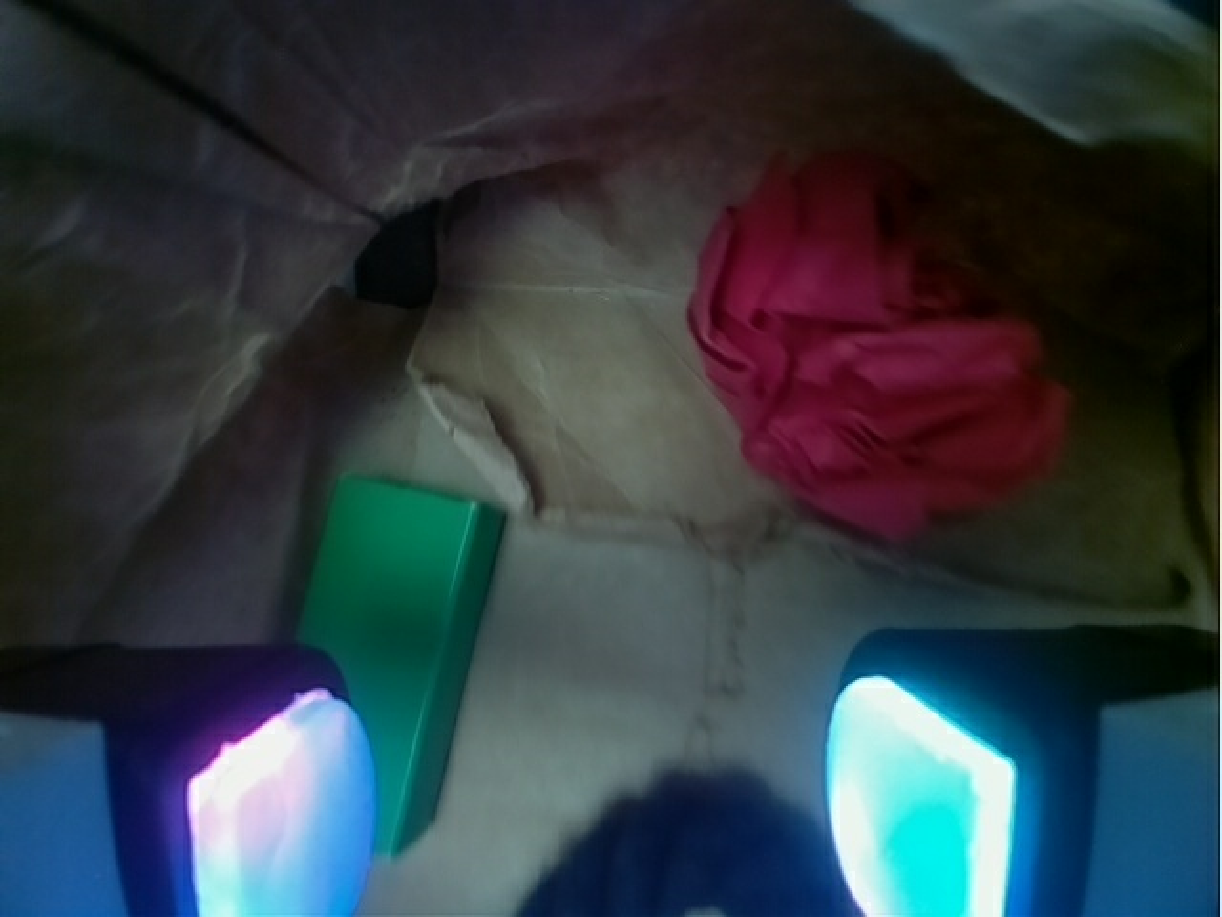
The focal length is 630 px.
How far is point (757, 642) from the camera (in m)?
0.12
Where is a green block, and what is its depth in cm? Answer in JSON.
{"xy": [403, 633], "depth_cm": 11.0}
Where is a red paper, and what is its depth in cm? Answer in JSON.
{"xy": [869, 365], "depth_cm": 8.8}
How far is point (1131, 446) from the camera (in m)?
0.11
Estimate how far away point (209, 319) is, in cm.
7.5
